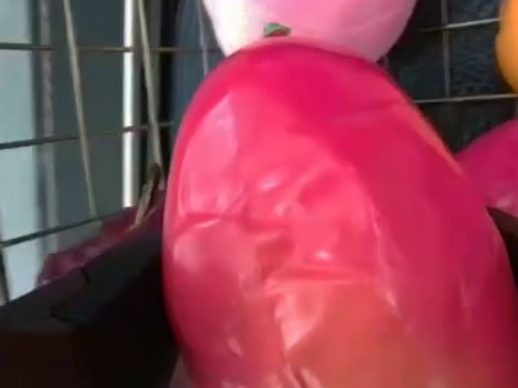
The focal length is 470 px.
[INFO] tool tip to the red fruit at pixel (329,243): 4 centimeters
